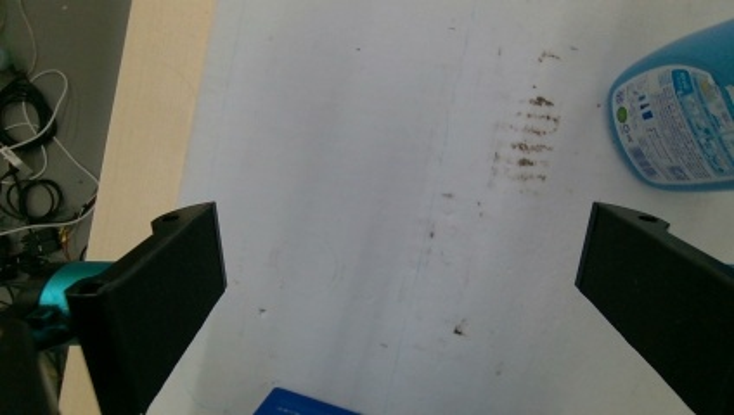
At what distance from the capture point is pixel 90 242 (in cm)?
34.4

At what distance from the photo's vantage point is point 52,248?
1075 mm

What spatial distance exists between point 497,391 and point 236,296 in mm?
217

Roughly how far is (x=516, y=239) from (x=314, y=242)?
154 millimetres

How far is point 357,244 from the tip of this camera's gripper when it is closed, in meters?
0.182

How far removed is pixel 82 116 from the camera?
1.071 m

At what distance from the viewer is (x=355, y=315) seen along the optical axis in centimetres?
29.5

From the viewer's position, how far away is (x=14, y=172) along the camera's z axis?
1.085 meters

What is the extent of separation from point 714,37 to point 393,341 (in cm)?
26.3

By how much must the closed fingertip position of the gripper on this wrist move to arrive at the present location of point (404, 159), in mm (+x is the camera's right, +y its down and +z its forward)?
(19, -44, 174)

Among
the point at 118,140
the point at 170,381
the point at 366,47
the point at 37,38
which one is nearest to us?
the point at 366,47

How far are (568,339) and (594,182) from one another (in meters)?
0.117

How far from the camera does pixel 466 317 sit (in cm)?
28.4

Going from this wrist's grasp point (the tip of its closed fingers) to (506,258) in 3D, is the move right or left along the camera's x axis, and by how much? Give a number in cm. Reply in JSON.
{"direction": "right", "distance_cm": 9.4}

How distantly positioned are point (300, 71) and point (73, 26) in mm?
1182

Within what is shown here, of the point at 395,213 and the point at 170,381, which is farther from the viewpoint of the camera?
the point at 170,381

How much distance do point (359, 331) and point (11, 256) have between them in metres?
1.305

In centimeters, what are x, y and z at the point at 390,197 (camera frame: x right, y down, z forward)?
(1.8, -0.7, 28.9)

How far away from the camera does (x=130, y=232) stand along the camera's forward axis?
0.337 meters

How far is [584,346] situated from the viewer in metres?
0.274

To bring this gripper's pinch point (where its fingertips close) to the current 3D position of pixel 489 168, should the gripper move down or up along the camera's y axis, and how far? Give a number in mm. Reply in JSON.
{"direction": "up", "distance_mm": 36}

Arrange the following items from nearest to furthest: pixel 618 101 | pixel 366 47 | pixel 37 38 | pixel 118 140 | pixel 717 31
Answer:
pixel 717 31 < pixel 618 101 < pixel 366 47 < pixel 118 140 < pixel 37 38

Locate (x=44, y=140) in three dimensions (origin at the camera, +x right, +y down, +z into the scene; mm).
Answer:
(-941, -194, 1086)

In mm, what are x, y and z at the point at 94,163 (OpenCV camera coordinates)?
(-782, -126, 1068)

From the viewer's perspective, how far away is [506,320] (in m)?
0.280

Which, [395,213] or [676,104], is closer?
[676,104]
